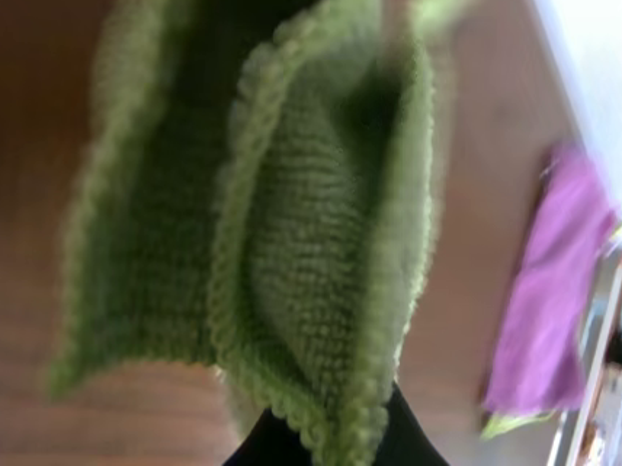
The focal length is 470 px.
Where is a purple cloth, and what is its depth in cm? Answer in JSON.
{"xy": [538, 376], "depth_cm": 52.6}
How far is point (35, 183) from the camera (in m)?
0.122
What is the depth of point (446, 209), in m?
0.321
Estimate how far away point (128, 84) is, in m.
0.128
